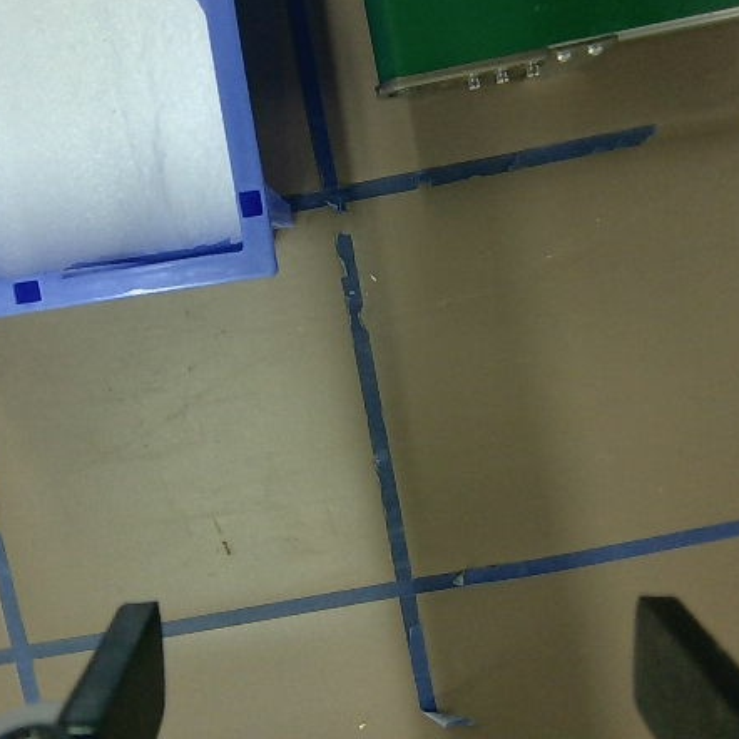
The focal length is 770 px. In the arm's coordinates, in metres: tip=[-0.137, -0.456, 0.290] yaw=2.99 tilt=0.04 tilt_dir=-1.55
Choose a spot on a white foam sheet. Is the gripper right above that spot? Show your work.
White foam sheet: at (62, 54)
Spot straight below the gripper: (361, 401)
Error right in the picture ≈ -0.153 m
Error up in the picture ≈ 0.192 m
Picture right, in the arm's axes = (cos(yaw), sin(yaw)) = (cos(2.99), sin(2.99)) = (-0.989, 0.151)
Picture up, in the arm's axes = (-sin(yaw), cos(yaw)) = (-0.151, -0.989)
Move = error right × picture right + error up × picture up = -0.153 × (-0.989, 0.151) + 0.192 × (-0.151, -0.989) = (0.122, -0.213) m
New position = tip + move = (-0.137, -0.456) + (0.122, -0.213) = (-0.015, -0.669) m
Length of the move = √(0.122² + (-0.213)²) = 0.245 m
Lined up (within 0.02 m)? 0.245 ≥ 0.02, so no
